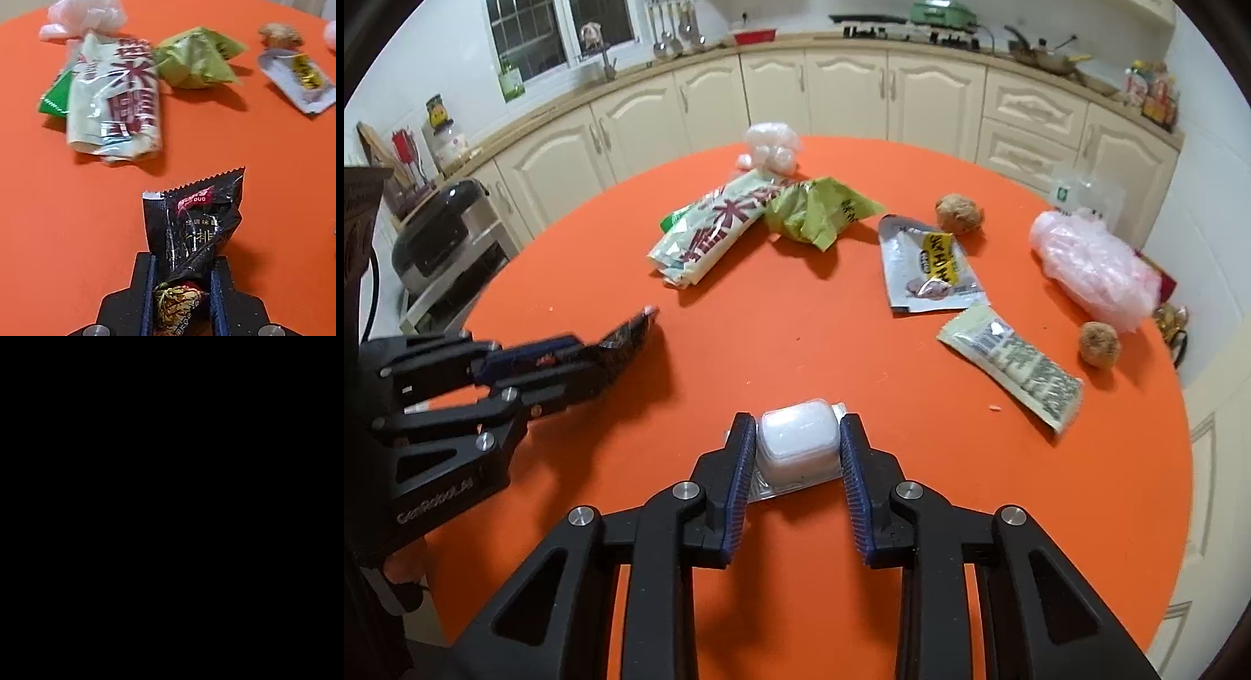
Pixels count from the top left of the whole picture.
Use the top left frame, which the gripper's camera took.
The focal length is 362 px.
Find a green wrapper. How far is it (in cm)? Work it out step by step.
Pixel: (197, 56)
Edges: (195, 27), (205, 88)
Size in the image = √((205 − 195)² + (88 − 27)²) = 62 px
Physical size ≈ 4.5 cm
Distance = focal length × physical size ÷ size in the image = 362 × 4.5 ÷ 62 = 26.3 cm
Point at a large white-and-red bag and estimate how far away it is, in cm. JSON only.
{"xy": [117, 99], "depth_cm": 22.7}
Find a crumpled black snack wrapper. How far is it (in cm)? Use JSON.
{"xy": [195, 218], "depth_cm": 12.9}
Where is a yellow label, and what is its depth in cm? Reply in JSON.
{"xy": [301, 76], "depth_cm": 25.9}
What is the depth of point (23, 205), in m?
0.188
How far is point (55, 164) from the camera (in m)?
0.209
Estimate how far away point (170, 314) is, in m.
0.105
